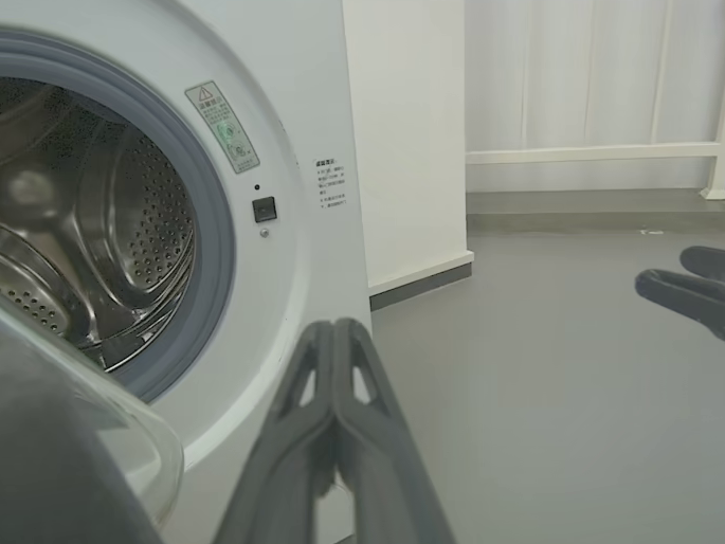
Say how much deeper the spot at (599,176) sits than the spot at (23,240). Tell me briefly. Answer: 1.070 m.
Say how much deeper the spot at (688,179) sits than the spot at (528,351). Tell me briefly. Answer: 0.627 m.
Say how much deeper the spot at (418,202) sits than the spot at (195,359). Tell me briefly. Answer: 0.808 m.
Tell me if the spot at (388,62) is nearer to the camera than 2 m. Reply YES or NO. Answer: YES
Next, the distance between the spot at (688,179) and the spot at (599,176). Answer in a sentence. Answer: That's roughly 0.276 m.
